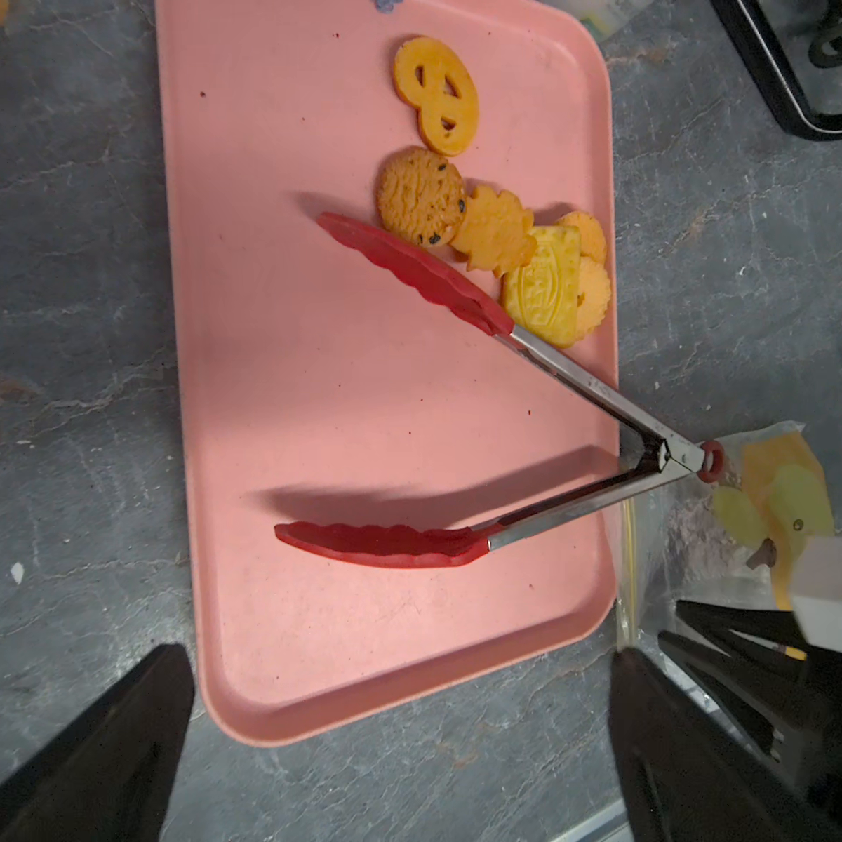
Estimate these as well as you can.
**Forward distance along the approach axis, fingertips to the pink tray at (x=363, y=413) (mm)? Number only.**
126

**From the jaws, how far left or right is the pink tray (mm)?**
13 left

